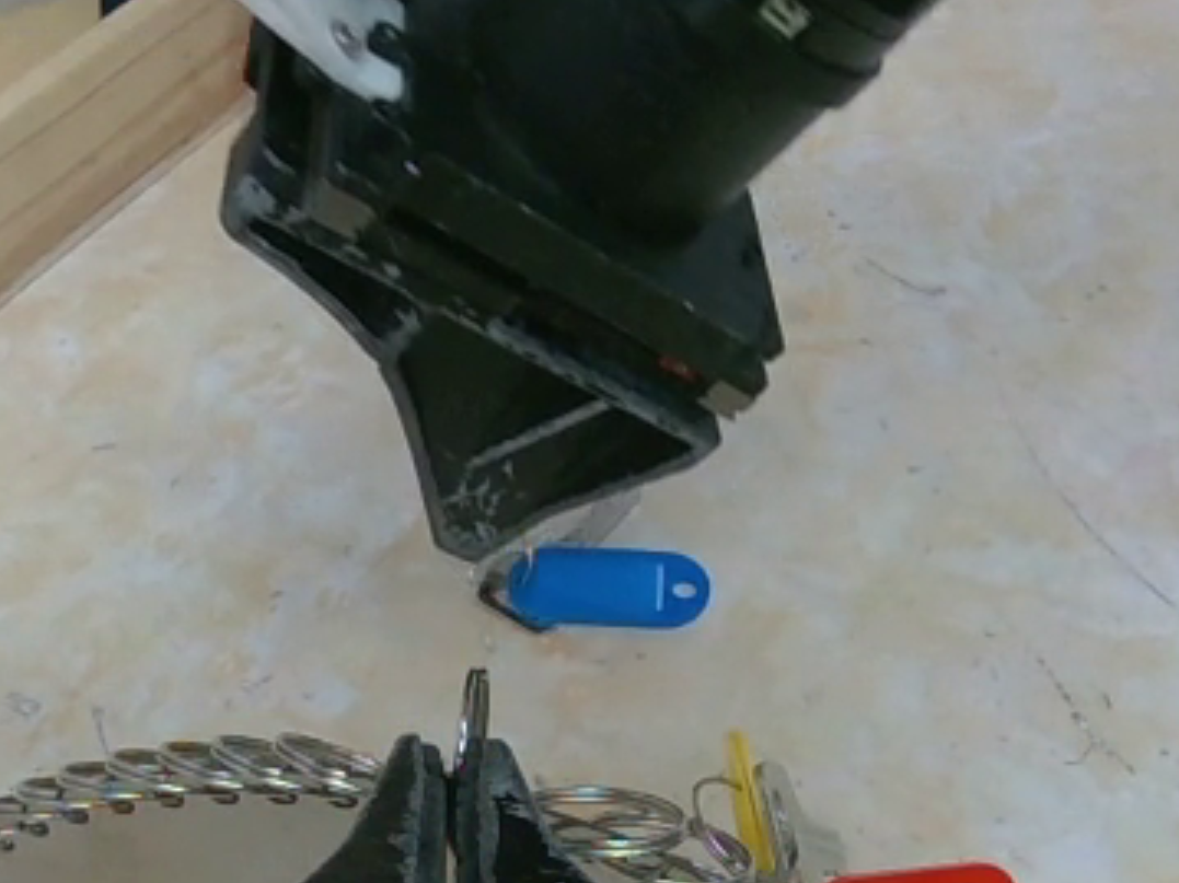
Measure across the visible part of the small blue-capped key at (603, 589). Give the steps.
Actual span ~ 4.8 cm
Edge pixels: (507, 589), (711, 589)
Span in the image = 711 - 507 = 204 px
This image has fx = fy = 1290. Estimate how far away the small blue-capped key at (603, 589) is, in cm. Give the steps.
Distance = focal length * actual span / span in the image = 1290 * 4.8 / 204 = 30.4 cm
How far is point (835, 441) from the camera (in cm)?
33.6
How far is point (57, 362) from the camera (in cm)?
40.5
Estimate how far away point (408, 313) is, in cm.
22.4
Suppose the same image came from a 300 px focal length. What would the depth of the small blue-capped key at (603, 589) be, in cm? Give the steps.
Distance = focal length * actual span / span in the image = 300 * 4.8 / 204 = 7.1 cm
